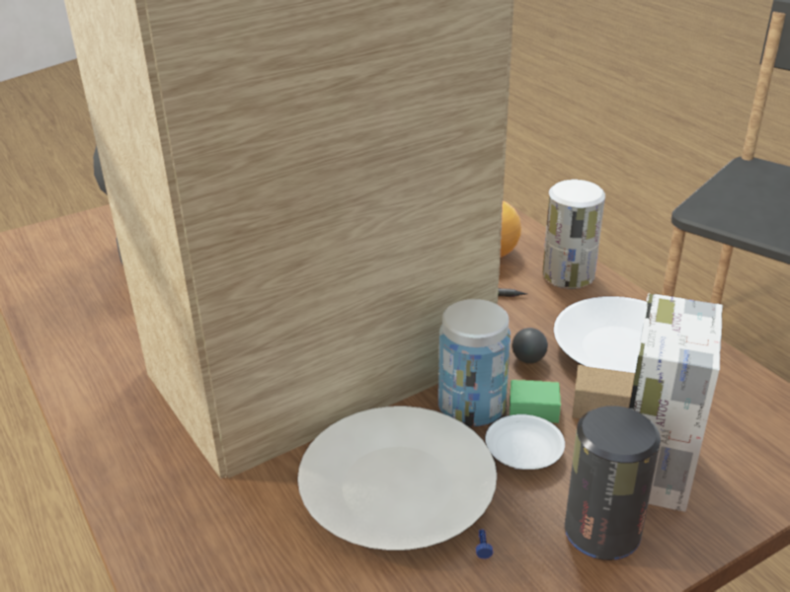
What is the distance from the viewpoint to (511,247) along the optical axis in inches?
44.65

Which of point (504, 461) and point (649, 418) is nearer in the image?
point (649, 418)

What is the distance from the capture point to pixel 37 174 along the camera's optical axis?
3.27 m

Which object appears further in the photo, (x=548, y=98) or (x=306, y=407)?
(x=548, y=98)

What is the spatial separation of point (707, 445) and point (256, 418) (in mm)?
439

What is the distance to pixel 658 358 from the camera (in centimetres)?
71.4

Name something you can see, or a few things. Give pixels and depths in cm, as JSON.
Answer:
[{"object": "box", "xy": [676, 388], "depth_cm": 72.3}, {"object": "jar", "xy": [474, 362], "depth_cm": 84.0}]

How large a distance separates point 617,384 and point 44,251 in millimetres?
785

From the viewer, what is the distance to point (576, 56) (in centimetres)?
425.4

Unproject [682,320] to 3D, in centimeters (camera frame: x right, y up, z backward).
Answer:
(24.8, -2.1, -75.7)

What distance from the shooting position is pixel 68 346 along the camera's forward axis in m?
1.02

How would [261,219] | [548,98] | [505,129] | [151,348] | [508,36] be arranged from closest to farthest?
[261,219] < [508,36] < [505,129] < [151,348] < [548,98]

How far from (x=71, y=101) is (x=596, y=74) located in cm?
236.8

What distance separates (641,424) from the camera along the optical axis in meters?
0.71

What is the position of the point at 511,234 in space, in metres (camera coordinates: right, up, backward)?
(0.148, 0.079, -1.122)

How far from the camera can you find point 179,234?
69.1 cm

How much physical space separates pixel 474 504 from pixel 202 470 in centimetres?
26.5

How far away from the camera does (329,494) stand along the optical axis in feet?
2.64
